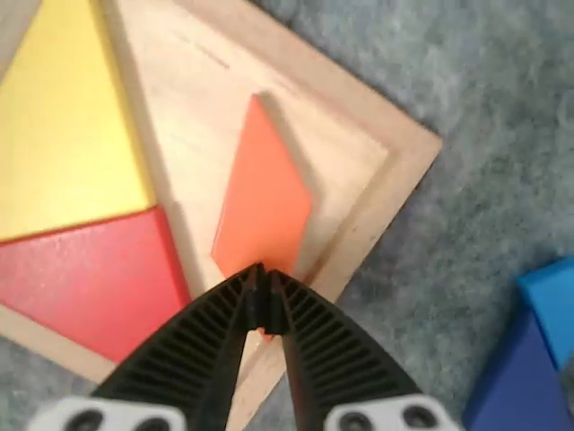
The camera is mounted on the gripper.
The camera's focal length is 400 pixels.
- Less than 0.26 m between the lens and the orange parallelogram seen at (265,201)?
- Yep
- distance the spot at pixel (348,339) and the orange parallelogram seen at (265,201)
- About 0.049 m apart.
- the depth at the spot at pixel (348,339)?
- Somewhere near 0.093 m.
